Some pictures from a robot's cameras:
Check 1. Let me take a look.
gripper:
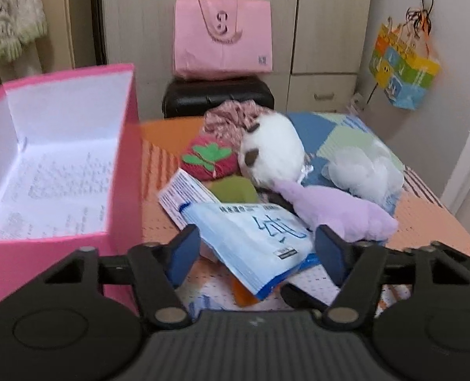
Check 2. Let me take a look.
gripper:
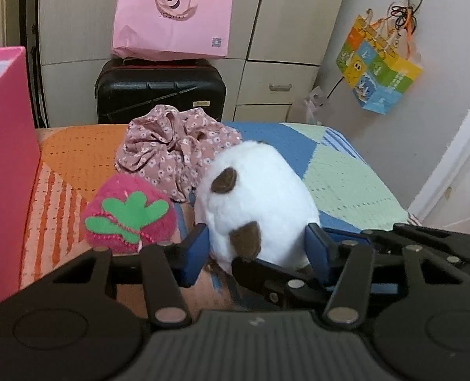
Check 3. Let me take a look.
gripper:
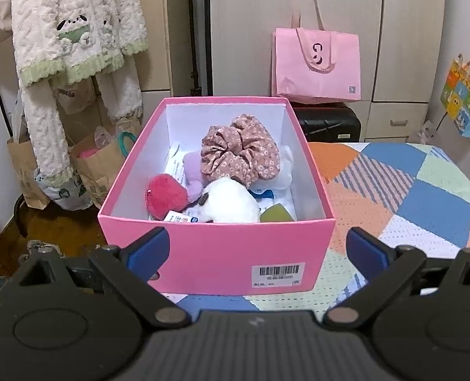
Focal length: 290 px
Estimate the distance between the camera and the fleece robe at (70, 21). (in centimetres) 63.2 centimetres, roughly.
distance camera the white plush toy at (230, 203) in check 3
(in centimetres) 31.6 centimetres.
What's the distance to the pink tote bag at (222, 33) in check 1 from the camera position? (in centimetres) Roughly 83.0 centimetres.
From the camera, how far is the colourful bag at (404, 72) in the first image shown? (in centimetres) Approximately 75.6 centimetres.
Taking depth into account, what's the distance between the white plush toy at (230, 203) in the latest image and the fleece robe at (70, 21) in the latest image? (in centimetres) About 73.9 centimetres.
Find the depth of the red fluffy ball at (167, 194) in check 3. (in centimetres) 37.8 centimetres, roughly.
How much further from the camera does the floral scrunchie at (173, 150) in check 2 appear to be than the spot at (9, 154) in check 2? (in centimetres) by 8.1 centimetres
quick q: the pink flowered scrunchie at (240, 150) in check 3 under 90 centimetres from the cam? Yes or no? Yes.
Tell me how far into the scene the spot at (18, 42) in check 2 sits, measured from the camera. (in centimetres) That's 73.2 centimetres.
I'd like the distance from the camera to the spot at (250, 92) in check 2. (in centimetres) The depth is 107.3 centimetres.
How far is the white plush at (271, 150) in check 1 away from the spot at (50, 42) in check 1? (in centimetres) Estimated: 108.5 centimetres.
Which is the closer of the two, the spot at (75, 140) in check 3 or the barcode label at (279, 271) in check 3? the barcode label at (279, 271) in check 3
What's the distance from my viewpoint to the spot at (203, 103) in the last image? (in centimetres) I'd say 45.9 centimetres.
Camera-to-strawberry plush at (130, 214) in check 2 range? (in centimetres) Close to 18.1 centimetres.
